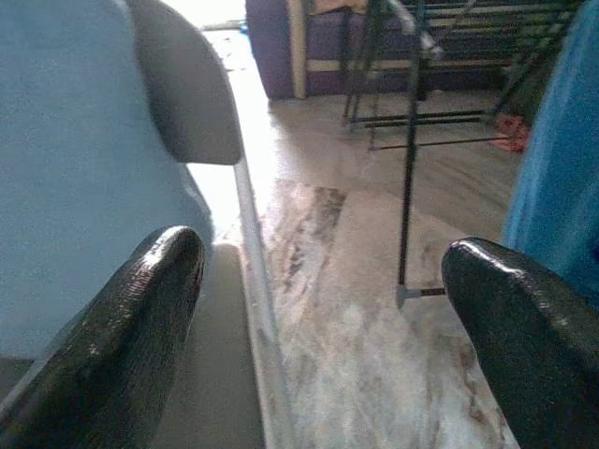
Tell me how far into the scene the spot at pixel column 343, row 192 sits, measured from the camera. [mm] 1221 millimeters
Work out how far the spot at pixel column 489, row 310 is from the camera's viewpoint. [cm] 8.1 centimeters
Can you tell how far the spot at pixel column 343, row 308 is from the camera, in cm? 92.7 centimeters
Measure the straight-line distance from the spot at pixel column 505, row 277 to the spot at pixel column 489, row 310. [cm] 0.9 centimeters
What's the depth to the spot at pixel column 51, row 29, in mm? 280 millimeters
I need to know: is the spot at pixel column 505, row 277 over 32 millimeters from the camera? Yes
